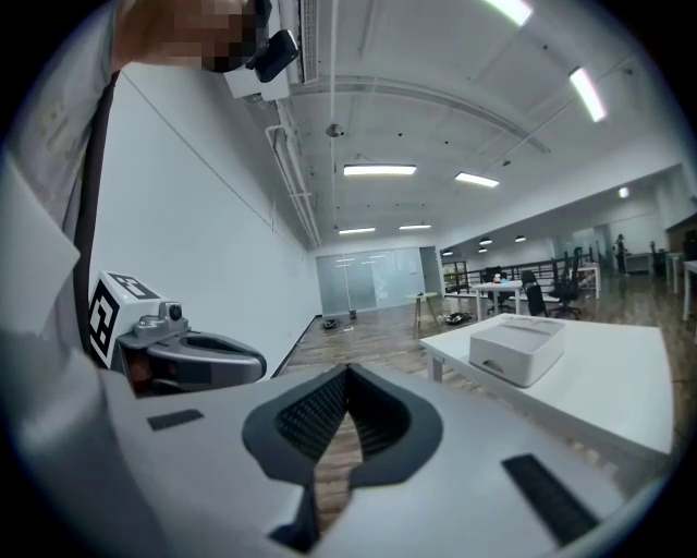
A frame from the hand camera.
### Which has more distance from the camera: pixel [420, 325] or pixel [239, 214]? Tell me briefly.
Of pixel [239, 214] and pixel [420, 325], the more remote from the camera is pixel [420, 325].

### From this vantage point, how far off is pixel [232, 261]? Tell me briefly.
Pixel [232, 261] sits 1.34 m from the camera.

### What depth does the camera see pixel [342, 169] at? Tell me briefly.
Along the camera's viewing axis, pixel [342, 169] is 3.18 m out.

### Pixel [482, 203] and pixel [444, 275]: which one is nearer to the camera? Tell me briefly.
Between pixel [482, 203] and pixel [444, 275], the one that comes first in depth is pixel [482, 203].

